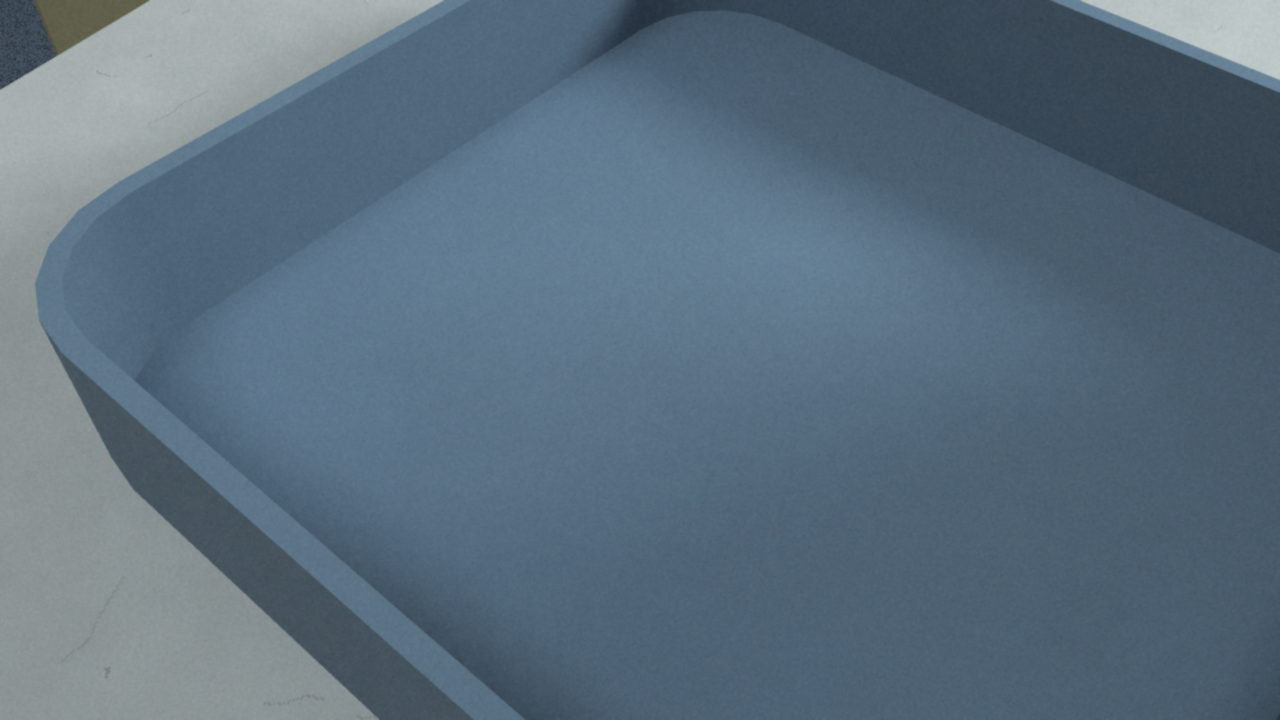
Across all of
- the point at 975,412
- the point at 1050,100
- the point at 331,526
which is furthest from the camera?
the point at 1050,100

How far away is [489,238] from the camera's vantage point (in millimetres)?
387

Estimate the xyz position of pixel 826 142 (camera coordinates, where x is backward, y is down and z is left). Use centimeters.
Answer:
(-42.1, -7.6, -6.5)

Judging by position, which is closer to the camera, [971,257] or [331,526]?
[331,526]

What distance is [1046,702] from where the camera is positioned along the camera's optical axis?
0.925ft

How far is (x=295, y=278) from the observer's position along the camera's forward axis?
14.73 inches

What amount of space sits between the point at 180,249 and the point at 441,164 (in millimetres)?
98

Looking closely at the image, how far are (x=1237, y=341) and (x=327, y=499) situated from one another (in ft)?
0.874

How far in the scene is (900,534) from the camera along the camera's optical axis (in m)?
0.313

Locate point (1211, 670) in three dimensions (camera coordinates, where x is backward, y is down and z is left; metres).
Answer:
(-0.288, 0.074, -0.136)

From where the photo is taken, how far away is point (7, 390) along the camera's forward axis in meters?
0.347

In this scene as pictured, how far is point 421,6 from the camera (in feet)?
1.580

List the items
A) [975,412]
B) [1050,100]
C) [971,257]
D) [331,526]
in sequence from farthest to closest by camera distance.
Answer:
[1050,100] → [971,257] → [975,412] → [331,526]

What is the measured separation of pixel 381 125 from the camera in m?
0.383

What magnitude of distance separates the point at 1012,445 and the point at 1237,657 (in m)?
0.076

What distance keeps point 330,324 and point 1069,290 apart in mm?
226

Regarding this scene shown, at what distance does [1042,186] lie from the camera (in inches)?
15.97

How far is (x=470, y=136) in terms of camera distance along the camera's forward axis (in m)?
0.419

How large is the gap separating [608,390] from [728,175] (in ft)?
0.338

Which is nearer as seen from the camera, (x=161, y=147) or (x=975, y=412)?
(x=975, y=412)

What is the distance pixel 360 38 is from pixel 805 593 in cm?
28.8

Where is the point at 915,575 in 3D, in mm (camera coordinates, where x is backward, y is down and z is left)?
(-305, 54, -69)
